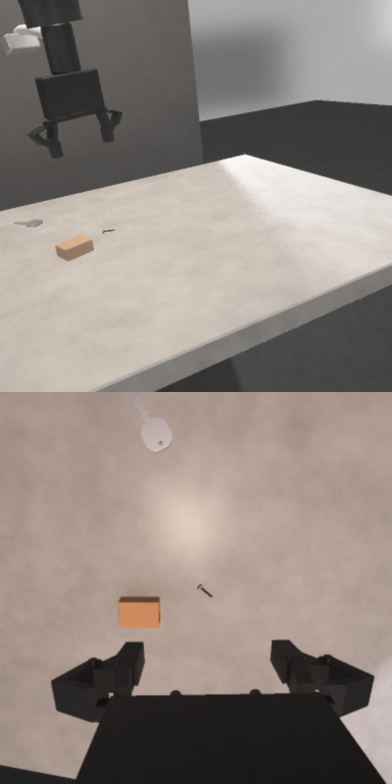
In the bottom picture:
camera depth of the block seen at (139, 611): 28.3 cm
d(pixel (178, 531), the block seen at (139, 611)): 9.5 cm
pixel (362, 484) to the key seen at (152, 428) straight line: 21.6 cm
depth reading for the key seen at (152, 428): 24.3 cm
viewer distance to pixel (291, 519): 28.0 cm
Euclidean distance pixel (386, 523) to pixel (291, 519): 10.4 cm
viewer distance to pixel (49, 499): 26.0 cm
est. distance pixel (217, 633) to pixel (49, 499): 22.9 cm
